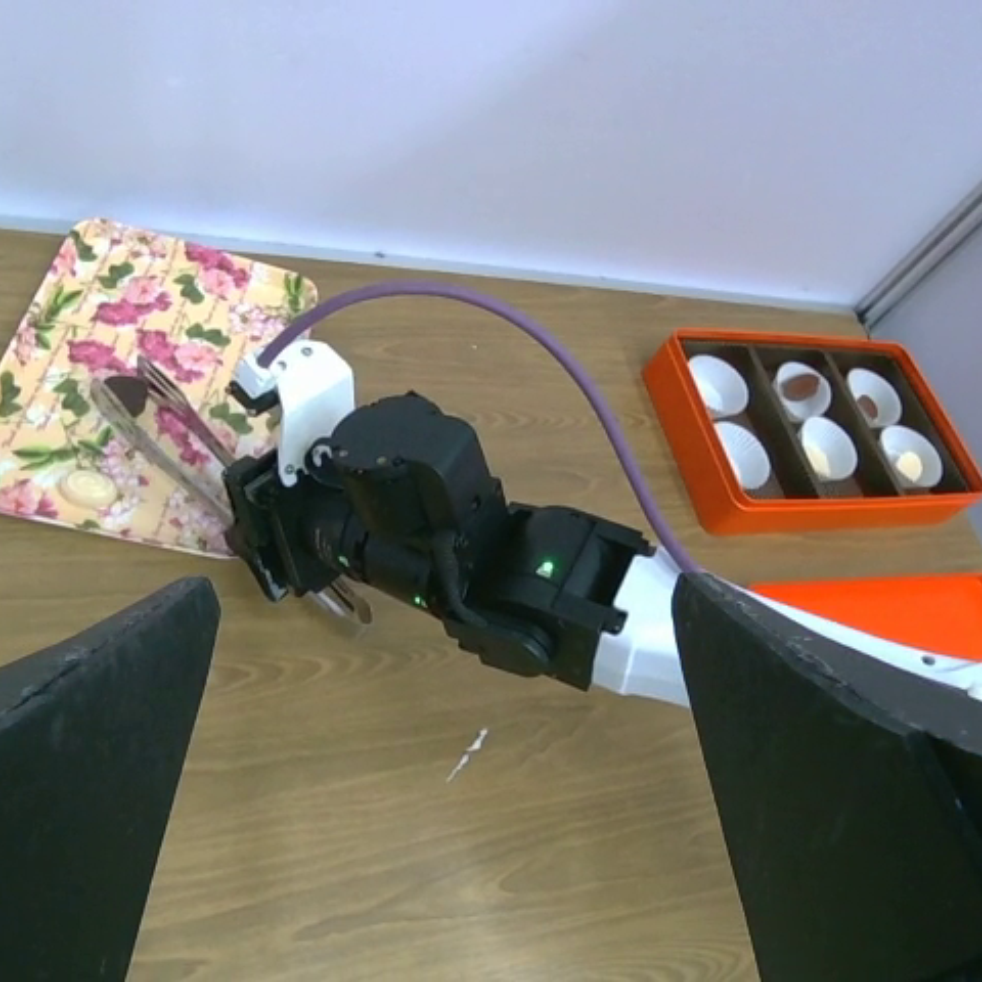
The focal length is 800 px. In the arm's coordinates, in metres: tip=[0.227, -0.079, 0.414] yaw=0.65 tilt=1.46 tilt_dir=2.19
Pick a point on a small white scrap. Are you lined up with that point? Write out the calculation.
Small white scrap: pixel (481, 735)
Going straight down, the gripper lands at: (256, 881)
Gap right in the image ≈ 0.144 m
Gap up in the image ≈ 0.100 m
Image right, in the arm's axes = (cos(yaw), sin(yaw)) = (cos(0.65), sin(0.65)) = (0.796, 0.605)
Image up, in the arm's axes = (-sin(yaw), cos(yaw)) = (-0.605, 0.796)
Move = gap right · image right + gap up · image up = 0.144 · (0.796, 0.605) + 0.100 · (-0.605, 0.796) = (0.054, 0.167) m
Target = tip + move = (0.227, -0.079) + (0.054, 0.167) = (0.281, 0.088) m
Length of the move = √(0.054² + 0.167²) = 0.176 m
Lined up (within 0.02 m)? 0.176 ≥ 0.02, so no
